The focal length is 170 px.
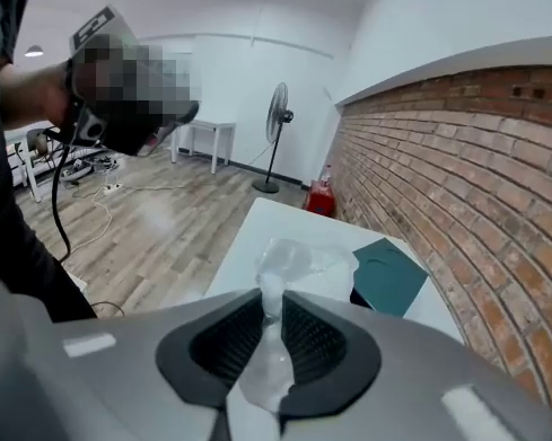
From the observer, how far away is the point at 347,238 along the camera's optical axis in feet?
1.646

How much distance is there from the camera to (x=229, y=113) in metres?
2.393

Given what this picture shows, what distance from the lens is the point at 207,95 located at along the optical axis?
7.431ft

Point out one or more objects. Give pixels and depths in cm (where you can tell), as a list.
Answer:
- wrap (294,261)
- lid (390,276): 29.0 cm

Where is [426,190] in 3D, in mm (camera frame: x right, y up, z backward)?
(585, 109, -527)

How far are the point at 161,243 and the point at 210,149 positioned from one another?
2160 millimetres

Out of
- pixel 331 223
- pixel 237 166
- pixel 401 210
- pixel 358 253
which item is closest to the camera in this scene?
pixel 358 253

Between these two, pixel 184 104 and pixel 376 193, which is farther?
pixel 376 193

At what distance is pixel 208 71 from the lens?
204.8 cm

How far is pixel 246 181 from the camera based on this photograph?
2.489m

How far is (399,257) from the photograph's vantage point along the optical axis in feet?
1.158

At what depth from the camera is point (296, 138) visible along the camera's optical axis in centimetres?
246.0

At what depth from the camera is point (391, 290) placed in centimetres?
26.2

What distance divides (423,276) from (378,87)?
122.9 centimetres

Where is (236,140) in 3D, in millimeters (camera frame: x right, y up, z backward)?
(-667, 1345, -2624)

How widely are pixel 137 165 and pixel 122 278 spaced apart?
6.409ft

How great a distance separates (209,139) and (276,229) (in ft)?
9.413

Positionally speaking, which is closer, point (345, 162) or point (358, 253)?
point (358, 253)
